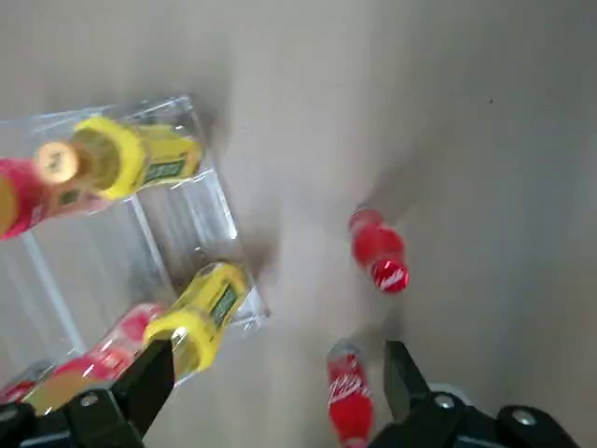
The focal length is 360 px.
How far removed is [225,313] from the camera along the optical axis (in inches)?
15.70

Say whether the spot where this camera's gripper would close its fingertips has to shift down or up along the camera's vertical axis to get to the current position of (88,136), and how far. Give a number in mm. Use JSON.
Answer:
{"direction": "up", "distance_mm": 122}

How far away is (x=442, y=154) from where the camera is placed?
0.441 metres

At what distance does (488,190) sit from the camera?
44.6 centimetres

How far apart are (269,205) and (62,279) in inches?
12.80

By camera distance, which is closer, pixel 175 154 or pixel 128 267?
pixel 175 154

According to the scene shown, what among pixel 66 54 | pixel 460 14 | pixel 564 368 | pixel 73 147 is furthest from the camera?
pixel 564 368

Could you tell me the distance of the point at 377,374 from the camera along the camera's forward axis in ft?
1.694

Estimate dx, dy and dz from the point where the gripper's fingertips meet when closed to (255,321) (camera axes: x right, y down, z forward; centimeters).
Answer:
(-5.5, 8.0, 35.5)

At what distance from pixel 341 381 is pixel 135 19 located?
19.58 inches

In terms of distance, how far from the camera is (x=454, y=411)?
9.2 cm

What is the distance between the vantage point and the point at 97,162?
0.272 metres

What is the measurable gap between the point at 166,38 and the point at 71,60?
12.7cm

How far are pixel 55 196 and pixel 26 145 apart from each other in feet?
0.833

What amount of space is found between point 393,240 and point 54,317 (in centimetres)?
50.9

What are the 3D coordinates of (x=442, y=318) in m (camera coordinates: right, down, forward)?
(0.193, 0.122, 0.489)

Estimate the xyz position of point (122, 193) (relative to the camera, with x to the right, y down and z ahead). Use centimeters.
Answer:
(-15.2, -3.0, 30.9)

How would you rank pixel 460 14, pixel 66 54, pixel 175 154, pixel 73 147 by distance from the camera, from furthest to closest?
1. pixel 66 54
2. pixel 460 14
3. pixel 175 154
4. pixel 73 147

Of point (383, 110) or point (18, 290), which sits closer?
point (383, 110)

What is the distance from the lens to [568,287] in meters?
0.466

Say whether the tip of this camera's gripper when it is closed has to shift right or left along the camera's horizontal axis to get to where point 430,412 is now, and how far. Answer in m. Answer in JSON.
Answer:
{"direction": "right", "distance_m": 0.041}

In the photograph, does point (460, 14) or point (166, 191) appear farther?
point (166, 191)

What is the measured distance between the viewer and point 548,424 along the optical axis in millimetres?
87

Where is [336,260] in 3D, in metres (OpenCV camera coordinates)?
(0.048, 0.042, 0.482)

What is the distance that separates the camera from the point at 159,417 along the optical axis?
1.844 feet

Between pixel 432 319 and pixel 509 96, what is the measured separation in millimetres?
295

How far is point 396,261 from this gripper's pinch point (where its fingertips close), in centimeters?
16.6
